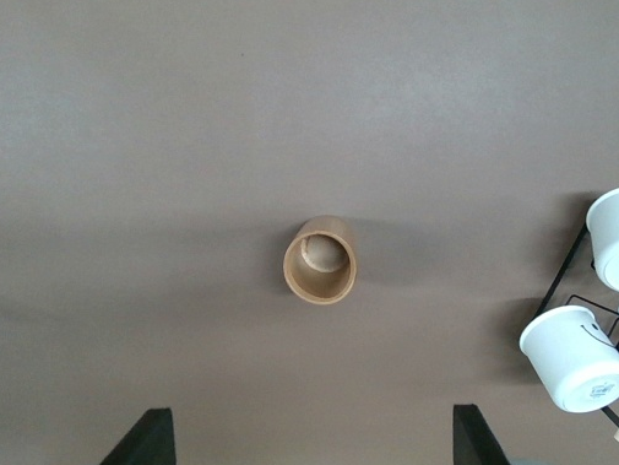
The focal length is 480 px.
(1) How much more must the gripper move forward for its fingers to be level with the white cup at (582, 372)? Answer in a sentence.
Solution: For the fingertips to be even with the white cup at (582, 372), the arm must advance 31.4 cm.
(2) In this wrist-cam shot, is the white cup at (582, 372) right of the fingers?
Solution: Yes
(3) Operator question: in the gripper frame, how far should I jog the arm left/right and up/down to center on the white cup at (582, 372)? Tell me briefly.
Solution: The gripper should go 25.9 cm right and 11.5 cm down.
